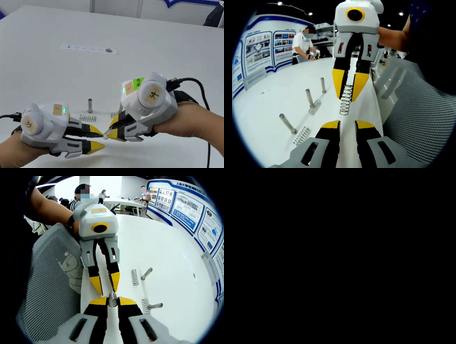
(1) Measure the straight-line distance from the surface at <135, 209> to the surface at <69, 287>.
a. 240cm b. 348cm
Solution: a.
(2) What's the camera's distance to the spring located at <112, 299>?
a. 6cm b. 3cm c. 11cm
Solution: c.
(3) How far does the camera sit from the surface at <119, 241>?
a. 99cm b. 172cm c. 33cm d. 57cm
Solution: c.
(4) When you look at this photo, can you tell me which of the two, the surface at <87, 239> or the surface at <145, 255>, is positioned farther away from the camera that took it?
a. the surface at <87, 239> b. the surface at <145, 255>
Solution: b.
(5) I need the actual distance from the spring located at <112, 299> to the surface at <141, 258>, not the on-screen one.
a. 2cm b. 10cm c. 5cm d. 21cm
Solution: d.
